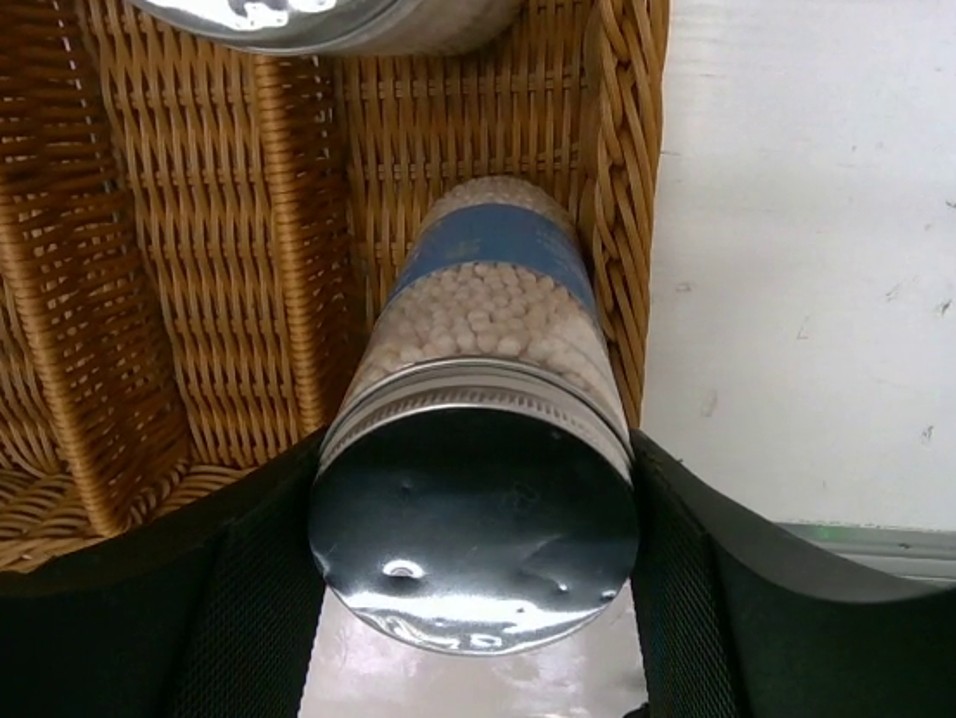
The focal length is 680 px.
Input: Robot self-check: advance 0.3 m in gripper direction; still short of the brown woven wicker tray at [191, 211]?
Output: no
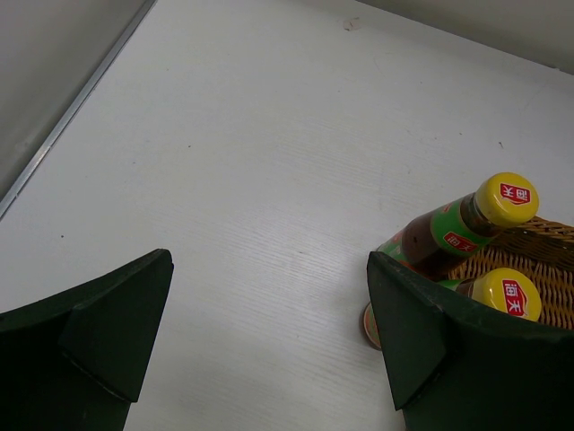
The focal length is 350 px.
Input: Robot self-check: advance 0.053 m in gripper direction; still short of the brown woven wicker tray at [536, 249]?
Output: yes
